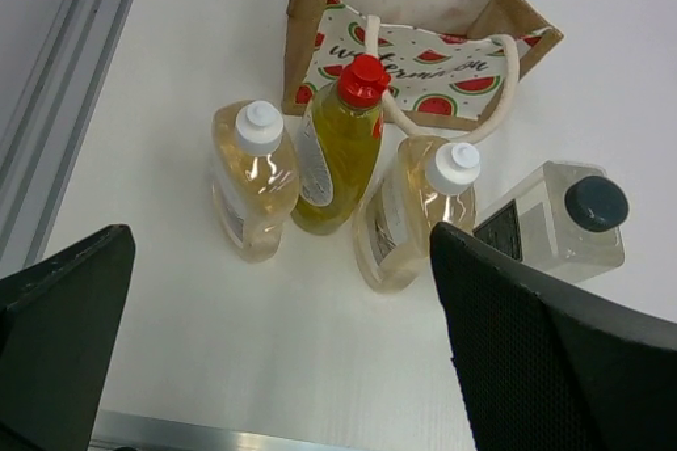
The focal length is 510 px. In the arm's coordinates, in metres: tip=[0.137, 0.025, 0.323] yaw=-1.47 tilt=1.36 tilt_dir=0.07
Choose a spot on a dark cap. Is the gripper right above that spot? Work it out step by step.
Dark cap: pixel (596, 201)
Spot straight below the gripper: (239, 366)
Gap right in the picture ≈ 0.215 m
Gap up in the picture ≈ 0.080 m
Picture right, in the arm's axes = (cos(yaw), sin(yaw)) = (cos(-1.47), sin(-1.47)) = (0.101, -0.995)
Picture up, in the arm's axes = (-sin(yaw), cos(yaw)) = (0.995, 0.101)
Move = gap right * picture right + gap up * picture up = 0.215 * (0.101, -0.995) + 0.080 * (0.995, 0.101) = (0.101, -0.206) m
Goal = tip + move = (0.137, 0.025) + (0.101, -0.206) = (0.238, -0.181) m
Length of the move = sqrt(0.101^2 + (-0.206)^2) = 0.229 m
Lined up (within 0.02 m)? 0.229 >= 0.02, so no
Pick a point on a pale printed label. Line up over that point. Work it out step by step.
Pale printed label: pixel (315, 178)
Spot straight below the gripper: (239, 366)
Gap right in the picture ≈ 0.052 m
Gap up in the picture ≈ 0.129 m
Picture right, in the arm's axes = (cos(yaw), sin(yaw)) = (cos(-1.47), sin(-1.47)) = (0.101, -0.995)
Picture up, in the arm's axes = (-sin(yaw), cos(yaw)) = (0.995, 0.101)
Move = gap right * picture right + gap up * picture up = 0.052 * (0.101, -0.995) + 0.129 * (0.995, 0.101) = (0.134, -0.039) m
Goal = tip + move = (0.137, 0.025) + (0.134, -0.039) = (0.271, -0.014) m
Length of the move = sqrt(0.134^2 + (-0.039)^2) = 0.140 m
Lined up before the move (within 0.02 m)? 0.140 >= 0.02, so no
